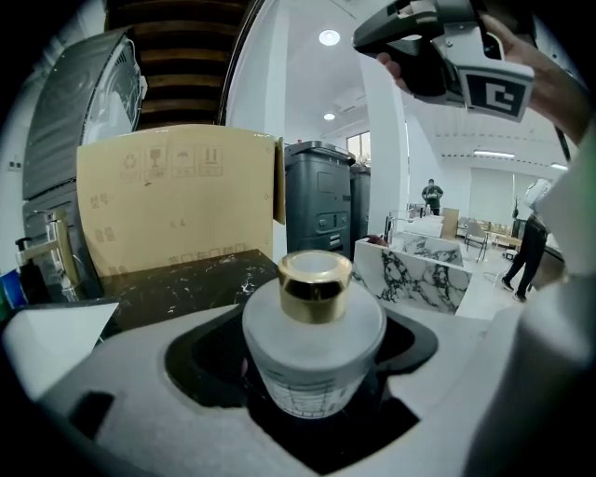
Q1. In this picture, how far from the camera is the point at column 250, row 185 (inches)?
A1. Roughly 13.2 inches from the viewpoint.

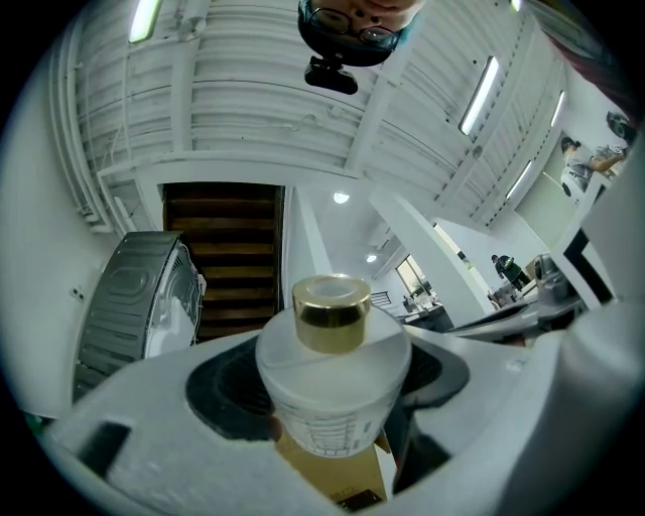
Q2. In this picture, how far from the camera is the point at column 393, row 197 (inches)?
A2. Roughly 48.3 inches from the viewpoint.

